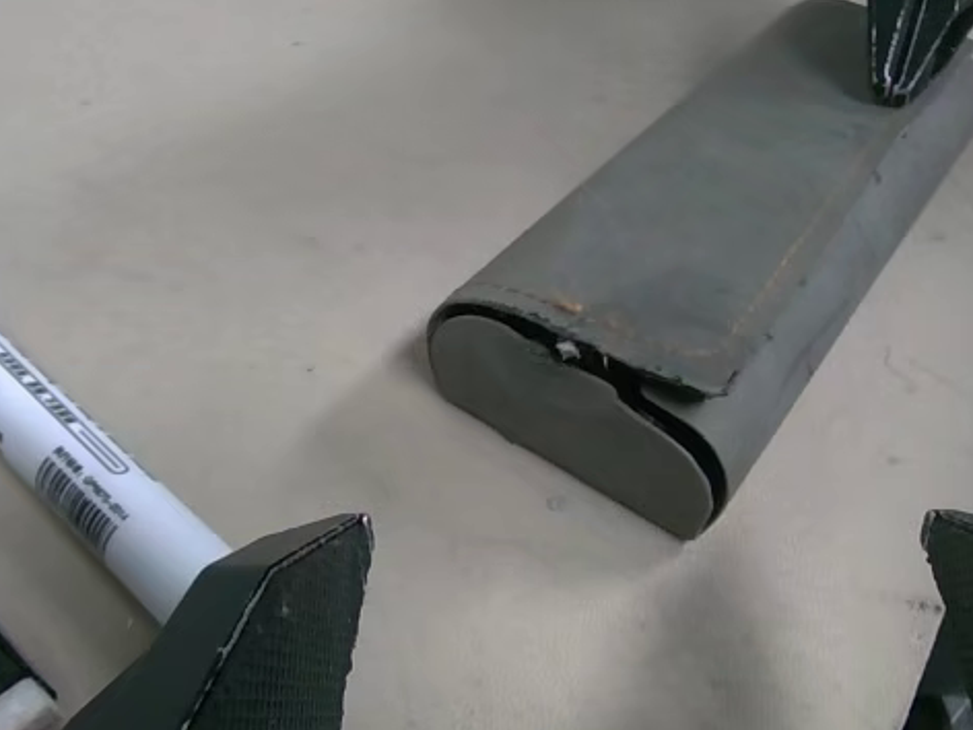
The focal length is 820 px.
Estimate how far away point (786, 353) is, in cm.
12.6
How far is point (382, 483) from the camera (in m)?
0.122
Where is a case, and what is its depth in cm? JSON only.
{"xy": [726, 285], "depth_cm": 12.8}
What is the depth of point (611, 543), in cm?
12.1
